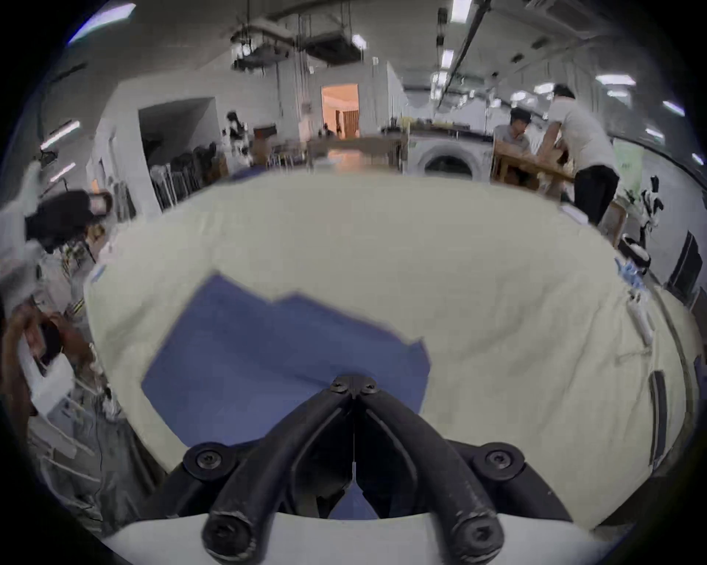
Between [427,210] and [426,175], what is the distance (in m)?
0.540

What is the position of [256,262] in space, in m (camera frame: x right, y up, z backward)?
(-0.151, 0.032, -0.303)

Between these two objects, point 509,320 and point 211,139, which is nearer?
point 509,320

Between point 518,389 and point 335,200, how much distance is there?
1.734 ft

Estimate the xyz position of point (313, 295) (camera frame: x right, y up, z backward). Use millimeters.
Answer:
(-46, -15, -242)

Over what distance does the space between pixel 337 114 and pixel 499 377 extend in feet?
23.632

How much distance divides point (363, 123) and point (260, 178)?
5.688 meters

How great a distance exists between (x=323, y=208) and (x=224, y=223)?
0.257m

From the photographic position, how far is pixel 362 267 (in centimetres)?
27.9

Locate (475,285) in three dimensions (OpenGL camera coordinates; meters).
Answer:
(0.156, -0.003, -0.240)

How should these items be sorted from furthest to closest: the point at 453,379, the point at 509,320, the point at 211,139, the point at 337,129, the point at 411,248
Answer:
1. the point at 337,129
2. the point at 211,139
3. the point at 411,248
4. the point at 509,320
5. the point at 453,379

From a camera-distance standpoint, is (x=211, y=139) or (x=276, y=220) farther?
(x=211, y=139)

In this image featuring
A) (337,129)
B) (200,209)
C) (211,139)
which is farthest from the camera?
(337,129)

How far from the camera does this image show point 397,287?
0.245 metres

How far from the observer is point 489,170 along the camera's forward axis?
1.079 m

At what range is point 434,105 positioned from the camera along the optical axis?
511.5cm

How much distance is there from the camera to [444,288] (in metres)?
0.240

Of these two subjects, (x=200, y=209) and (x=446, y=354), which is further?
(x=200, y=209)

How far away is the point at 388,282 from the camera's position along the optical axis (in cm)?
25.3

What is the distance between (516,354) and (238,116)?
19.781ft

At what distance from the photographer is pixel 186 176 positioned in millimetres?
3249

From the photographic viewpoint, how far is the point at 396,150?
55.11 inches

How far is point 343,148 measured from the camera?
138.6cm
